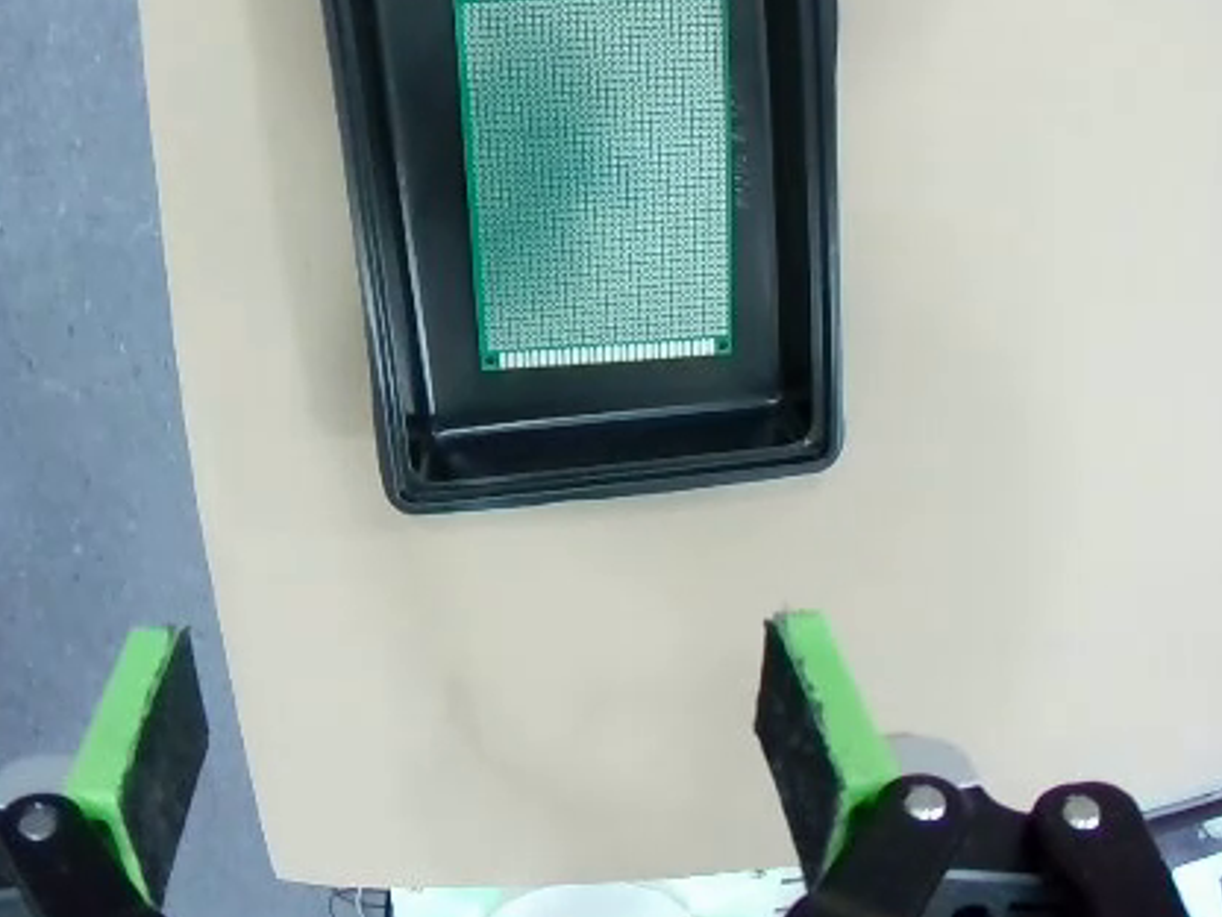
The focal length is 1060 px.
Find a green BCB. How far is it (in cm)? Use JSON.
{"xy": [597, 174], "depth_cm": 31.2}
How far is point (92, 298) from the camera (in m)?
1.25
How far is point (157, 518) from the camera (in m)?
1.34
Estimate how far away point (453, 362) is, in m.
0.33
